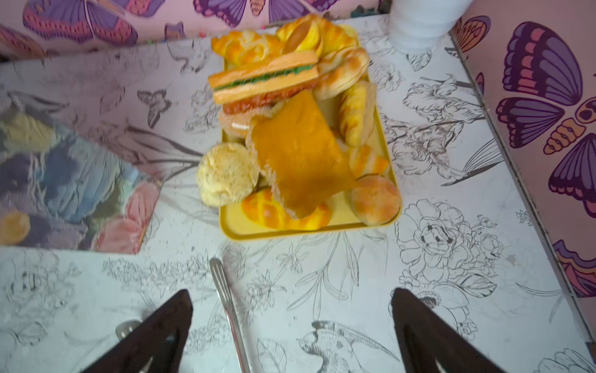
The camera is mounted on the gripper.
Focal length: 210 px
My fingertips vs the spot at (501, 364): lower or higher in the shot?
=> The fingertips are higher in the shot.
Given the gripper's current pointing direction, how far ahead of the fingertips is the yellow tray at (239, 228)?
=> The remaining forward travel before the fingers are even with the yellow tray at (239, 228) is 18.8 cm.
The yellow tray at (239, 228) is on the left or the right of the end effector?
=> For alignment with the yellow tray at (239, 228), the direction of travel is left.
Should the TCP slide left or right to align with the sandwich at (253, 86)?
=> With respect to the fingers, the sandwich at (253, 86) is located on the left.
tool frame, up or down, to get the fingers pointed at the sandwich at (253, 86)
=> In gripper coordinates, the vertical direction toward the sandwich at (253, 86) is up.
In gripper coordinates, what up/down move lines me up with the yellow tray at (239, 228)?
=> The TCP, moving up or down in gripper coordinates to center on the yellow tray at (239, 228), needs to go 10.8 cm down.
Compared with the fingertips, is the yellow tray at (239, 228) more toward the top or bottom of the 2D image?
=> The yellow tray at (239, 228) is closer to the top edge than the fingertips.
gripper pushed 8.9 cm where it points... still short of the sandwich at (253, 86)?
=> yes
